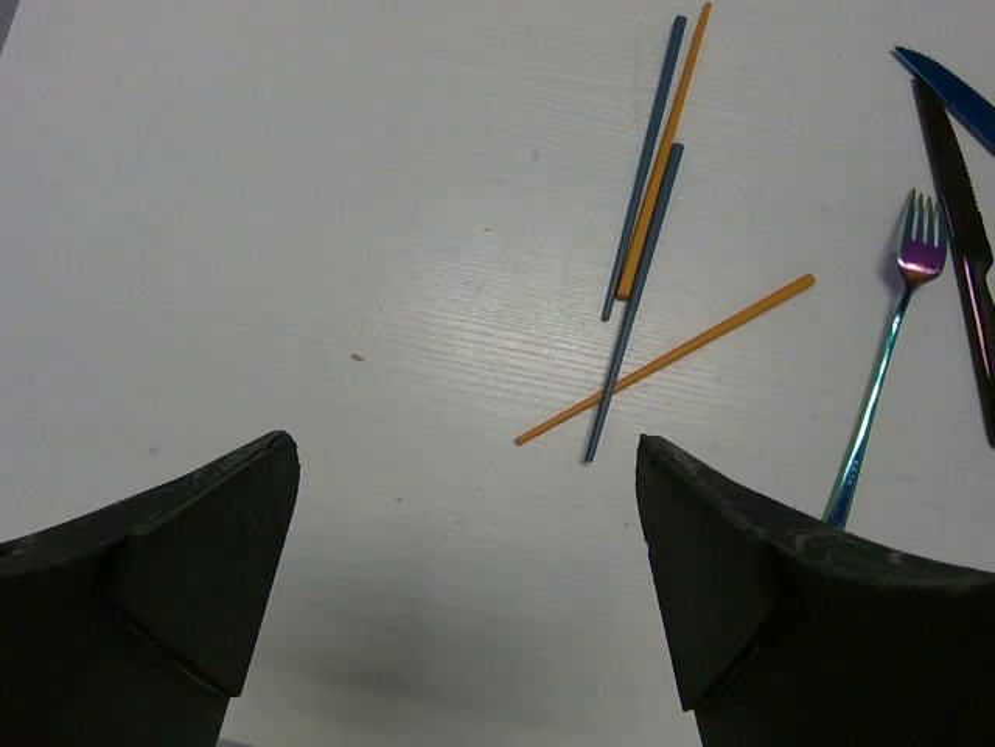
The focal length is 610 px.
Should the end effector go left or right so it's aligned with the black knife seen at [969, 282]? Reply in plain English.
I'm going with right.
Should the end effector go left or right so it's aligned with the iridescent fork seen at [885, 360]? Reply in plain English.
I'm going with right.
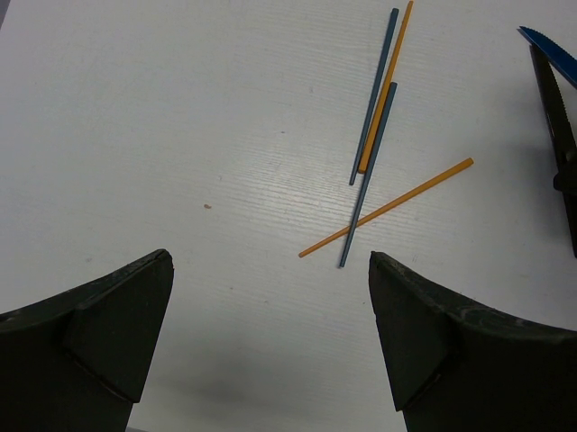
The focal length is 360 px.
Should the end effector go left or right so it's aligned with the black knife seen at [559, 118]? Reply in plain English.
I'm going with right.
